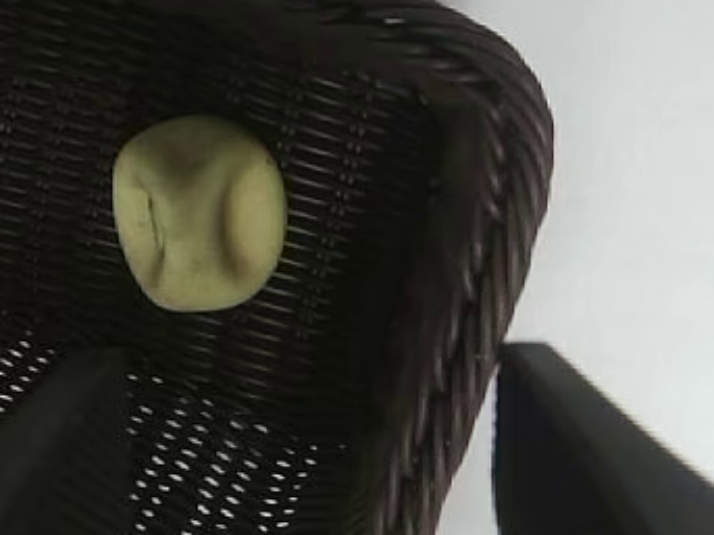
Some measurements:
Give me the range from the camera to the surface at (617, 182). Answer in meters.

Approx. 0.324 m

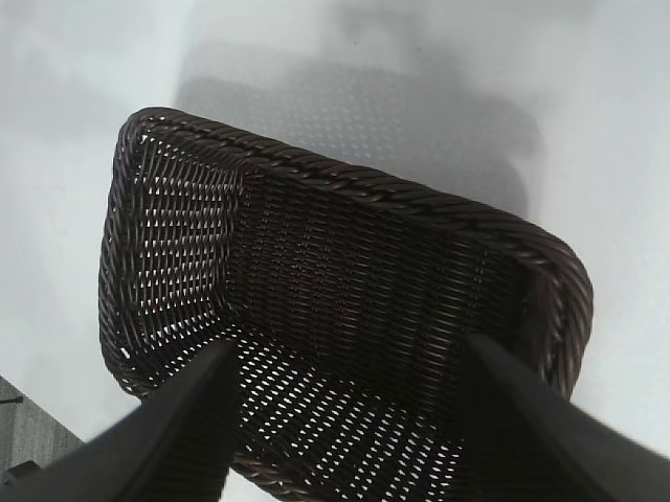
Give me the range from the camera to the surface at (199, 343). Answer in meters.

Approx. 0.377 m

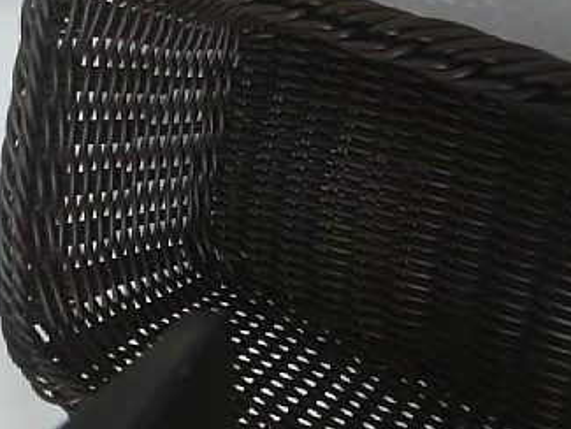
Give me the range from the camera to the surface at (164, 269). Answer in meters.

Approx. 0.406 m

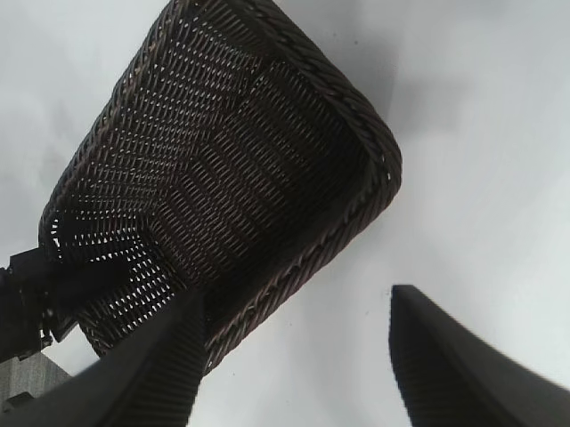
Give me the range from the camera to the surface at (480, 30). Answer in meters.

Approx. 0.293 m

